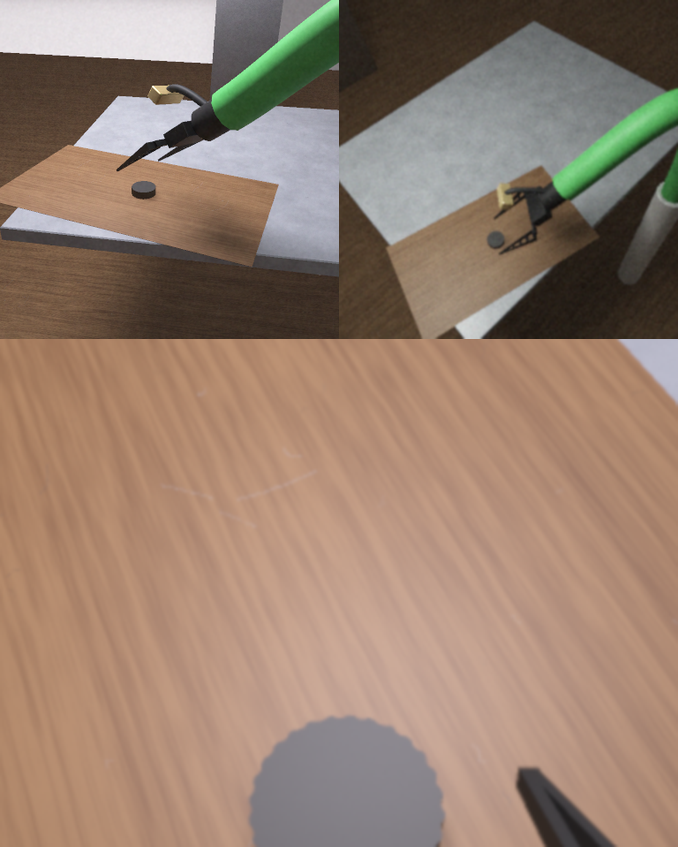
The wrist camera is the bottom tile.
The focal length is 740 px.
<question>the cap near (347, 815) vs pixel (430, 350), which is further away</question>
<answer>pixel (430, 350)</answer>
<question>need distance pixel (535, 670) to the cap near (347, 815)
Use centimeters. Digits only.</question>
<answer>7.1</answer>
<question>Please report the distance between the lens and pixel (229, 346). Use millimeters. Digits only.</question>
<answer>286</answer>
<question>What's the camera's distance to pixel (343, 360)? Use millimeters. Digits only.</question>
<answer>278</answer>
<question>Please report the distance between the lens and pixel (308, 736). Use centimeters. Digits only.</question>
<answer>19.3</answer>
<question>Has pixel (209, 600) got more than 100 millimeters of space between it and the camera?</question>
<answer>yep</answer>
